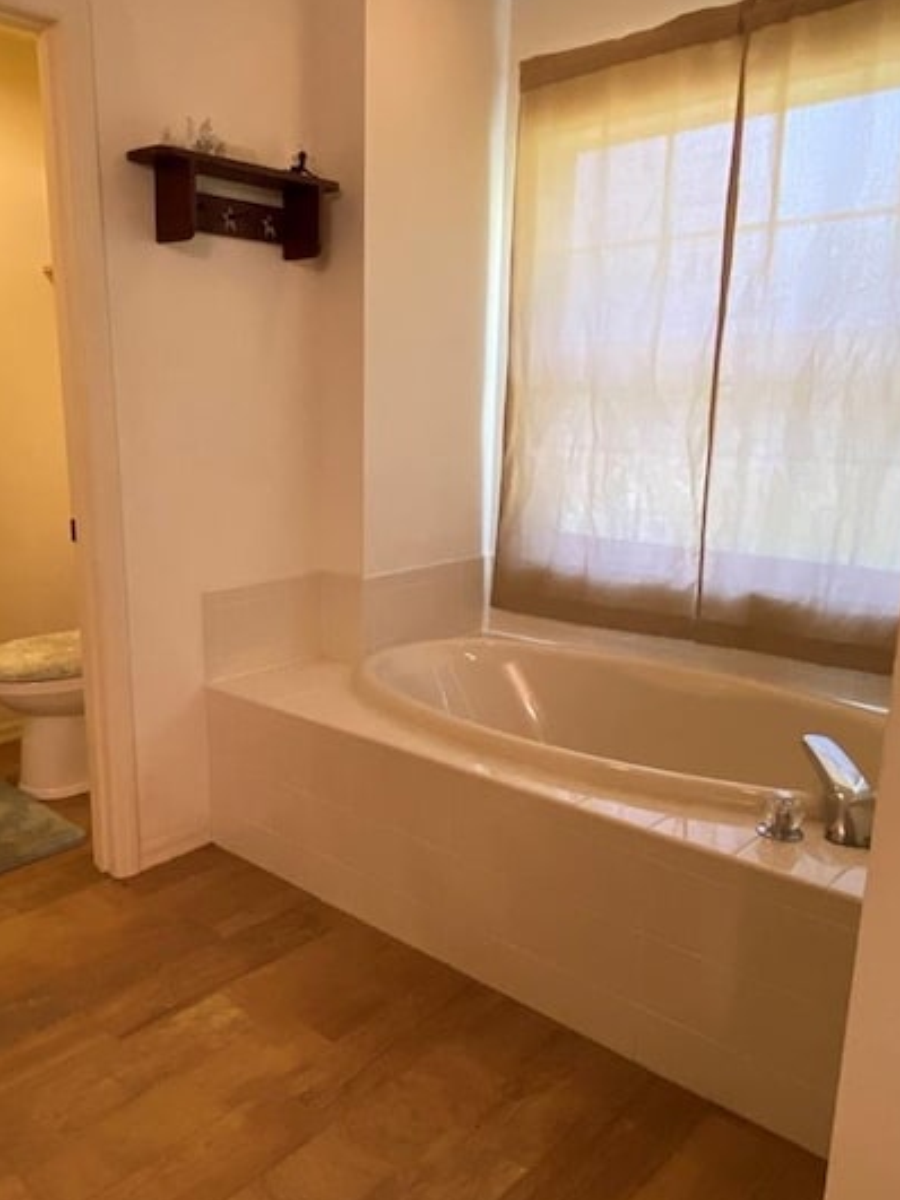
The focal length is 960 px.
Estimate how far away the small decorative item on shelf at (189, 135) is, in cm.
232.4
